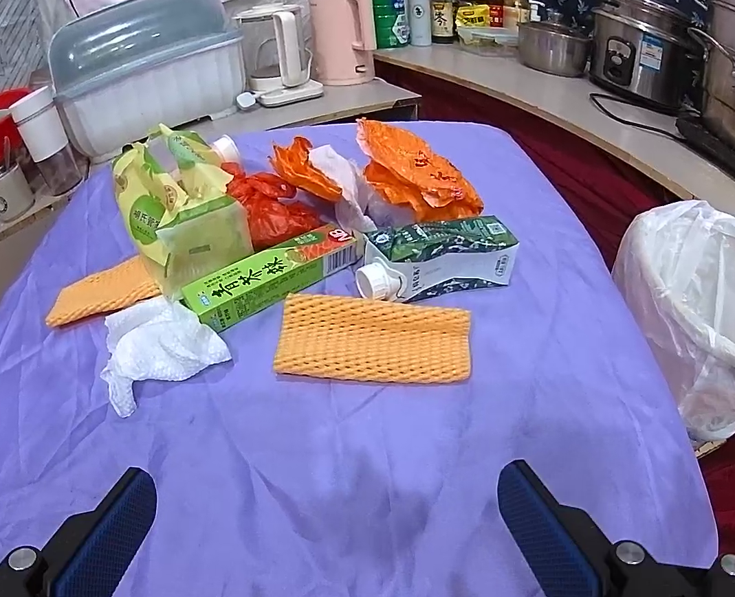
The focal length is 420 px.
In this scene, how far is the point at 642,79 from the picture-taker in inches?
26.24

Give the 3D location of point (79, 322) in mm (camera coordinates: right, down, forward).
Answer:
(-265, 16, 325)

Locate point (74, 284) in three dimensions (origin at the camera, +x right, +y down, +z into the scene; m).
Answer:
(-0.290, -0.022, 0.349)

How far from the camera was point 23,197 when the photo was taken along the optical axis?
1.885ft

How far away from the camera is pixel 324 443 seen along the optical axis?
249mm

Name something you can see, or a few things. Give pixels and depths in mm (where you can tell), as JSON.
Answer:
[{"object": "dish box", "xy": [147, 75], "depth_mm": 629}, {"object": "orange foam net", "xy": [372, 339]}, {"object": "yellow-green bag", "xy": [178, 213], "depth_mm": 284}, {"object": "green tea box", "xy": [271, 285], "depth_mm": 322}, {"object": "dark green carton", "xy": [443, 257], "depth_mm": 319}, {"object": "white crumpled tissue", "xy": [157, 347], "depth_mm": 273}]

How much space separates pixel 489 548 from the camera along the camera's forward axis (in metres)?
0.200

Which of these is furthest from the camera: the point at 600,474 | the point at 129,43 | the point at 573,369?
the point at 129,43

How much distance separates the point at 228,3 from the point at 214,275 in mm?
872

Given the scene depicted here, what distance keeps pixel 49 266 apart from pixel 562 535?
1.757 ft

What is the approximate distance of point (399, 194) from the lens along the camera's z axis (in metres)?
0.349

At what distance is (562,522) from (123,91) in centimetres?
85.3

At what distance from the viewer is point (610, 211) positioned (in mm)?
636

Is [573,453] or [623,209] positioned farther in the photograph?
[623,209]

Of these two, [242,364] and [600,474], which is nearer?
[600,474]

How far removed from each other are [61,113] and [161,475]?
0.733 m

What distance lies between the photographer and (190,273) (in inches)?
12.40

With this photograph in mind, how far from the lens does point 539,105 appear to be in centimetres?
63.3
